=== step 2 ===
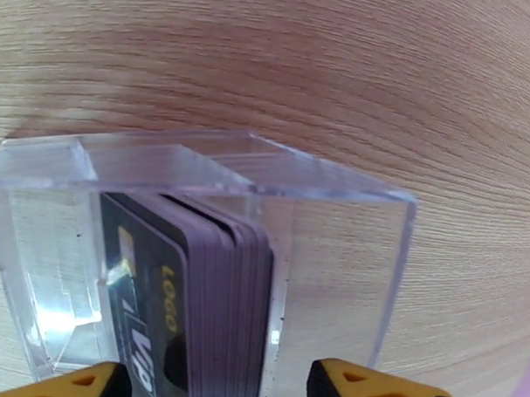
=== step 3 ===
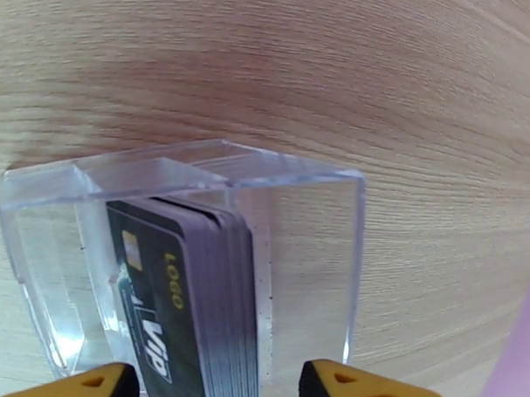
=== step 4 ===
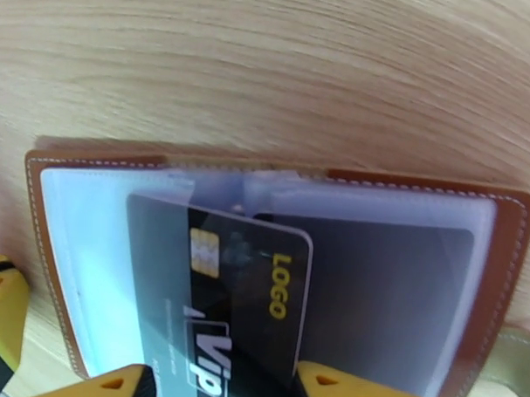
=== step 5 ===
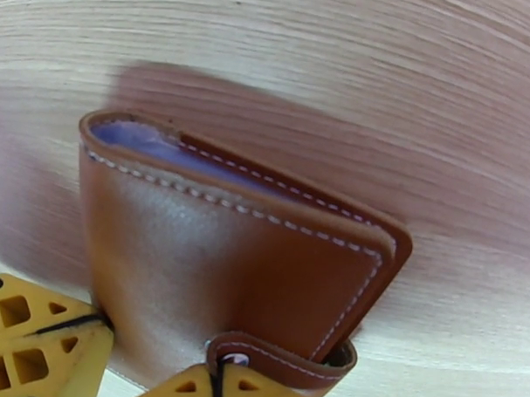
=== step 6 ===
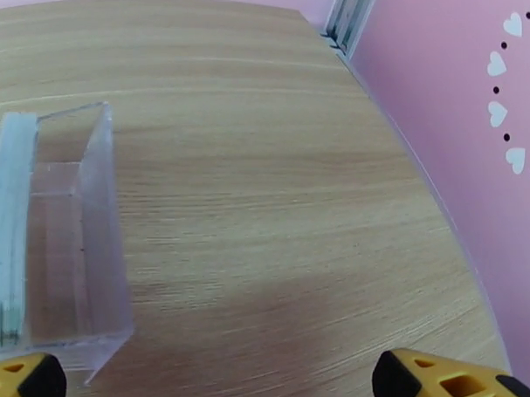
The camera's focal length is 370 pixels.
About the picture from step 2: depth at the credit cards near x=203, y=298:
7 centimetres
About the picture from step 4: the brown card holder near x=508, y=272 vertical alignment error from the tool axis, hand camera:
3 centimetres up
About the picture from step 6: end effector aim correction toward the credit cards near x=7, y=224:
7 centimetres left / 3 centimetres up
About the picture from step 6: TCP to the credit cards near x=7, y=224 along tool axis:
3 centimetres
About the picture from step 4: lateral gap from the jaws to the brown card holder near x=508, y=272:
8 centimetres right
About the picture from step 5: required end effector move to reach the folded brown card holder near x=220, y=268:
0 centimetres left / 4 centimetres up / 0 centimetres forward
